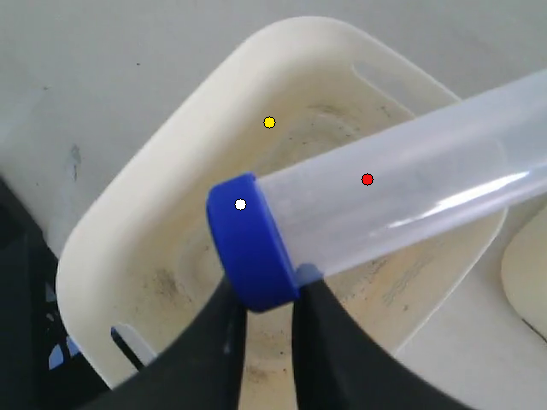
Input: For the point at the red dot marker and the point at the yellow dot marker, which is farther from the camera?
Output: The point at the yellow dot marker.
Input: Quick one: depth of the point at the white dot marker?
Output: 9.6 cm.
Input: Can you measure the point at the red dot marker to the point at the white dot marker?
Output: 3.8 cm.
